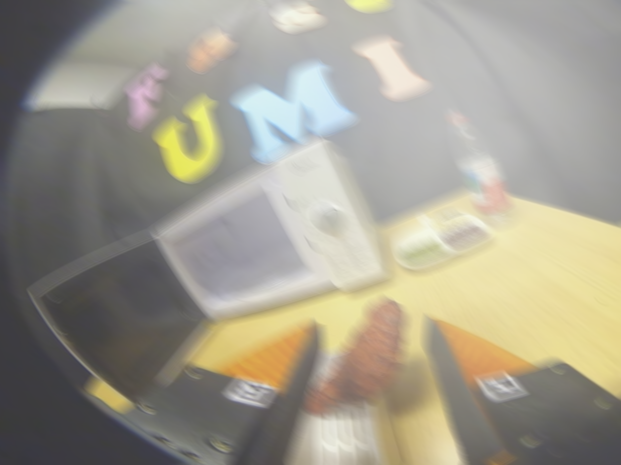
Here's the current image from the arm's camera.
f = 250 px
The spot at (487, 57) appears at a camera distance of 45.8 cm.
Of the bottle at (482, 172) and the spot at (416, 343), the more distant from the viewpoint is the bottle at (482, 172).
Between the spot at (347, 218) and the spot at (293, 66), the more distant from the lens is the spot at (293, 66).
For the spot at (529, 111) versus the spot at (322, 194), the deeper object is the spot at (529, 111).
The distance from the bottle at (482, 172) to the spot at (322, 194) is 24.2 cm.
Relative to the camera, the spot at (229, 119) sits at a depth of 79.9 cm.
